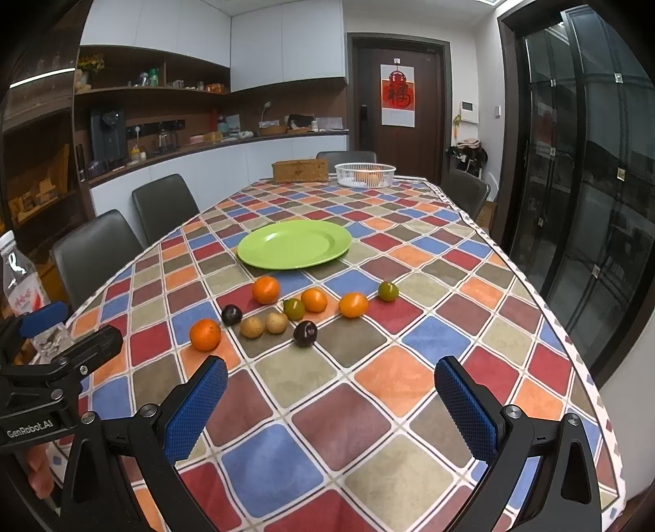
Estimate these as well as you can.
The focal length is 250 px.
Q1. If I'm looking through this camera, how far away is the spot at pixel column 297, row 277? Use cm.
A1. 40.2 cm

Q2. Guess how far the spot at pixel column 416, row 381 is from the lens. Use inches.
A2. 9.1 in

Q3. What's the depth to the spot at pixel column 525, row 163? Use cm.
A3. 132.6 cm

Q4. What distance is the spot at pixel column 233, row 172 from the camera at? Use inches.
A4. 70.5 in

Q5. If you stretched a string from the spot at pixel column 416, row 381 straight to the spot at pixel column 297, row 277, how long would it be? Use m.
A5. 0.246 m

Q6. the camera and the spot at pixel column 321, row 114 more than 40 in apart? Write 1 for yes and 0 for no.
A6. 1

